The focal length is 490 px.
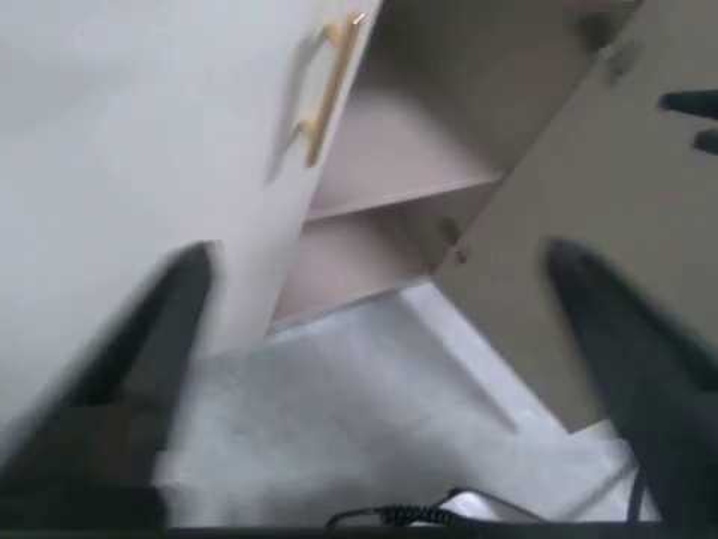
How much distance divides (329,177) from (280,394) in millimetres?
434

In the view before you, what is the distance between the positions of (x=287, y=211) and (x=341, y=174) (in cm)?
16.3

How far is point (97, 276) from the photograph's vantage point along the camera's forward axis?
0.462m

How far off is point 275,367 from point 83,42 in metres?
0.717

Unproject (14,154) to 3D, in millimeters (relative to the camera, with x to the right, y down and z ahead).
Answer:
(-223, -74, 309)

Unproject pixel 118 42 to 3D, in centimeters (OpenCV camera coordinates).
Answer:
(-14.0, -13.3, 28.2)

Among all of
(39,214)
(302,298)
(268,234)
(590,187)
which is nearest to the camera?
(39,214)

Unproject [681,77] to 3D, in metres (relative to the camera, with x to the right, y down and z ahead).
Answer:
(0.373, -0.222, 0.572)

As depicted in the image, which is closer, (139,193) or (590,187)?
(139,193)

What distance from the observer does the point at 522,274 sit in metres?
0.835

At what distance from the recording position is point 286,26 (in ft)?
1.084

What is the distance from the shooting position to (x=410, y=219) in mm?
1019

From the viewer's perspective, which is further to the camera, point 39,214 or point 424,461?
point 424,461

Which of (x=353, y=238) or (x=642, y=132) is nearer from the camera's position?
(x=642, y=132)

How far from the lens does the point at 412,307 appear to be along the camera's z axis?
3.585ft

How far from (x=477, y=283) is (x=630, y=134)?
1.213 feet

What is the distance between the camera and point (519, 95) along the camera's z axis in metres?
0.745

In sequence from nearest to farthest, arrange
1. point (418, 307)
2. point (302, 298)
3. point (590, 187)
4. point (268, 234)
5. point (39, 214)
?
point (39, 214) < point (268, 234) < point (590, 187) < point (302, 298) < point (418, 307)

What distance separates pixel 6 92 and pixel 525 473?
1.009m

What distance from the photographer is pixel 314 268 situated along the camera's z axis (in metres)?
0.914

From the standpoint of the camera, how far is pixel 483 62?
0.785m

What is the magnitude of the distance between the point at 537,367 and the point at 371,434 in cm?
32.6

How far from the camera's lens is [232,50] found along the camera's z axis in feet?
1.068
